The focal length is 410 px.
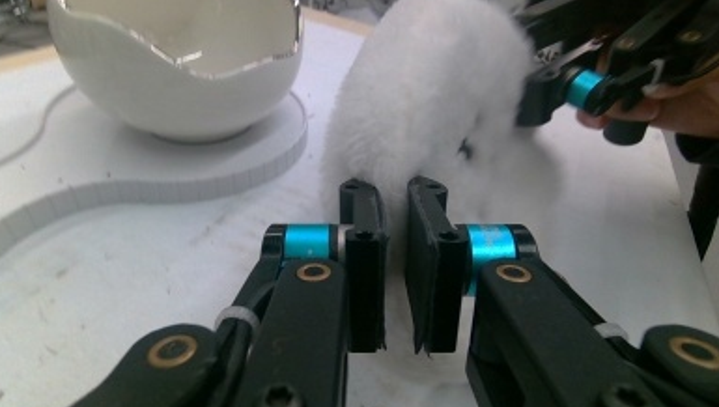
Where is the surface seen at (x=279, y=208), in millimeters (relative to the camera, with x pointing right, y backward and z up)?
(-48, -240, -3)

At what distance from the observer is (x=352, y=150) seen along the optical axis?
5.00 inches

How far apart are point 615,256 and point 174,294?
0.254 metres

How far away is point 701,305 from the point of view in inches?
9.08

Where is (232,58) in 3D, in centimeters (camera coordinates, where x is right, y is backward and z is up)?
(-9.2, -29.1, 10.4)

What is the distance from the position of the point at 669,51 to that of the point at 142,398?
0.225m

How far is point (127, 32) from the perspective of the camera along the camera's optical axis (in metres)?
0.183

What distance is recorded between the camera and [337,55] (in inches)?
18.25

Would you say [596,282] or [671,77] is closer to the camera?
[671,77]

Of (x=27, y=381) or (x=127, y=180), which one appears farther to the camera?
(x=127, y=180)

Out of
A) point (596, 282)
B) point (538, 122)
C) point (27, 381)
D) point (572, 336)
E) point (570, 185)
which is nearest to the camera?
point (572, 336)

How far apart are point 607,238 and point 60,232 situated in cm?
32.1

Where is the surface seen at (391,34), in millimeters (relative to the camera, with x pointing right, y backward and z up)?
(11, -138, 57)

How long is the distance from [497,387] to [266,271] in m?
0.049

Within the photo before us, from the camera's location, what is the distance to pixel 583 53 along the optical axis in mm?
209

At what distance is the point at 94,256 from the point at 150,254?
0.025 metres

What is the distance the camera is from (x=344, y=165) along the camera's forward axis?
131 mm

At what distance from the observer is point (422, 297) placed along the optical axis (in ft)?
0.290

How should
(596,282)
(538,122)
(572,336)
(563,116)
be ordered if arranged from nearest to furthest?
(572,336) < (538,122) < (596,282) < (563,116)

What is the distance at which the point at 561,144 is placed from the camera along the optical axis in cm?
36.7

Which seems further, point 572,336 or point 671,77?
point 671,77

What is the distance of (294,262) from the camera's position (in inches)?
3.03

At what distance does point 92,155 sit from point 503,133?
22.1 cm
